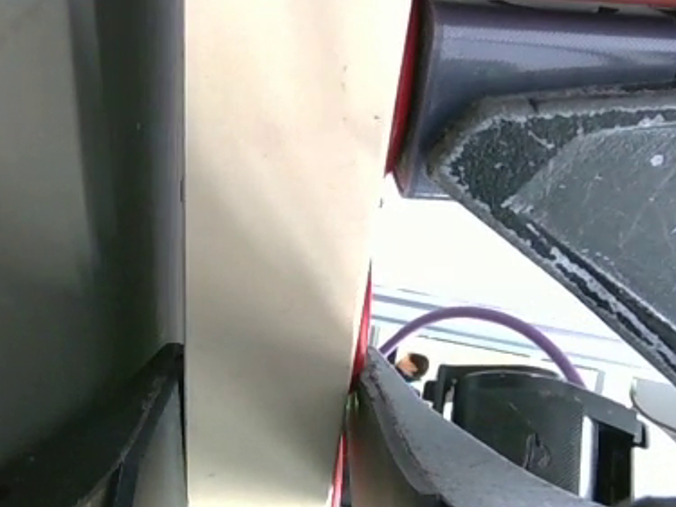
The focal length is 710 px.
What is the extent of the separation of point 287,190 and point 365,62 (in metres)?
0.021

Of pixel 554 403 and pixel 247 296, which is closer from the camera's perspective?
pixel 247 296

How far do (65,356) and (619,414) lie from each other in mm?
273

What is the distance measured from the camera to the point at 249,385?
120 millimetres

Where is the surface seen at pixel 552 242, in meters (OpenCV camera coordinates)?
(0.029, -0.001, 0.101)

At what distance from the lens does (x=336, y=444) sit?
0.132 m

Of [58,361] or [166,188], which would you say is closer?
[58,361]

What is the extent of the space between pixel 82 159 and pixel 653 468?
0.298 m

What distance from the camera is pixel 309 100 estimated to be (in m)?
0.093

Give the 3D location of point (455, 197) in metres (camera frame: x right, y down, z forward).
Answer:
(0.016, -0.008, 0.098)

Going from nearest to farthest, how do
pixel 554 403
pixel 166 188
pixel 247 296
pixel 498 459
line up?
pixel 498 459, pixel 247 296, pixel 166 188, pixel 554 403

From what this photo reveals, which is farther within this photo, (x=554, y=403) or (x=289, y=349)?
(x=554, y=403)

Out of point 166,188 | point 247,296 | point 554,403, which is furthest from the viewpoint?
point 554,403

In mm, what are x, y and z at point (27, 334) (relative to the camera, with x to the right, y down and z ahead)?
(-44, 11, 95)

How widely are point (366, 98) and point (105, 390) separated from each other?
7.4cm

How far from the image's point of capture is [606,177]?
9.8 centimetres

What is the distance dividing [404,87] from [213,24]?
2.8cm

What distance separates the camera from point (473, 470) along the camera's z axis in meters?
0.083

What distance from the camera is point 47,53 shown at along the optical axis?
0.087 m

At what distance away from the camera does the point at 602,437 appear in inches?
12.25

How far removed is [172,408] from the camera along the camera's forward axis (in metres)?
0.113

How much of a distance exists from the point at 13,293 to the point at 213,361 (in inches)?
1.47

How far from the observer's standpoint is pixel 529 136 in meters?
0.094
